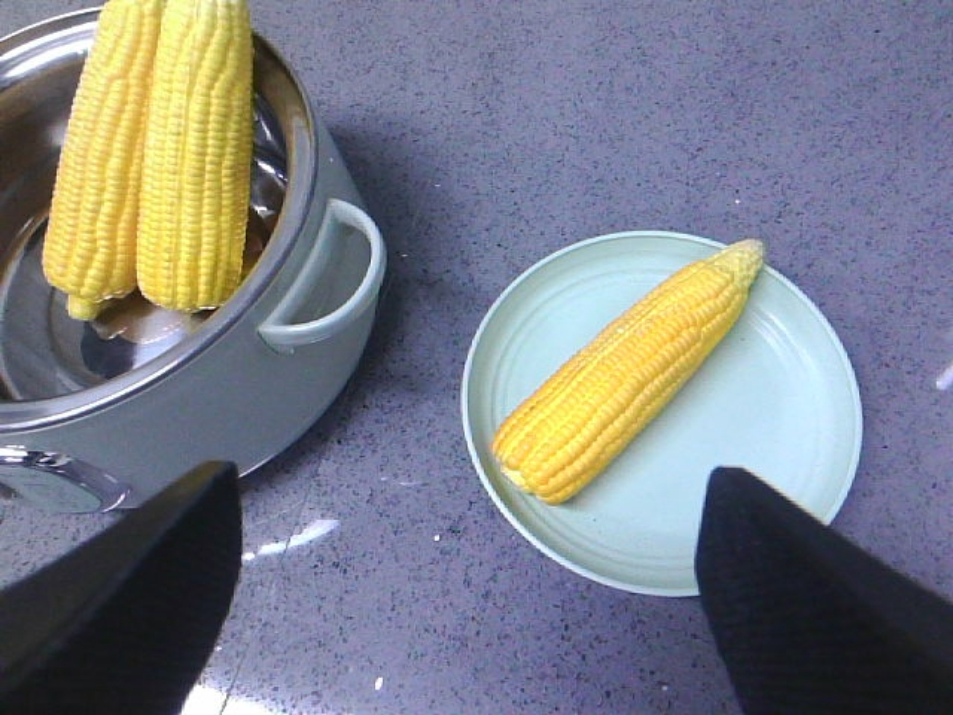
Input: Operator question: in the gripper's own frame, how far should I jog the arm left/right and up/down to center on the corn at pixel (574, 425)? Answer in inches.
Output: right by 1.9 in, down by 3.7 in
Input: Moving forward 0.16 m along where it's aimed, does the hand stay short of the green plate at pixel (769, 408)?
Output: yes
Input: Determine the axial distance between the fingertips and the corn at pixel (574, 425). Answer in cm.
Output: 21.1 cm
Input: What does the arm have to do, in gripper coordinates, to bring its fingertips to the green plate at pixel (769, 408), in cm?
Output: right by 15.3 cm, down by 10.2 cm, forward by 24.2 cm
